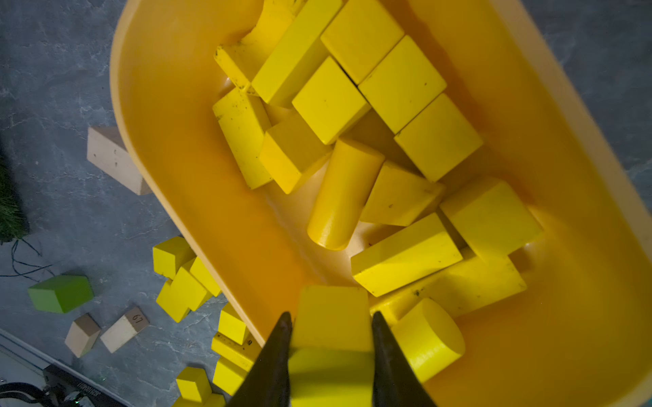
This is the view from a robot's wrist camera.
the point at (594, 155) depth from viewpoint: 6.9 cm
the point at (129, 284)/the short cylinder @ (429, 338) closer to camera: the short cylinder @ (429, 338)
closest between the point at (527, 217) and the point at (195, 289): the point at (527, 217)
range to the point at (561, 254): 11.8 cm
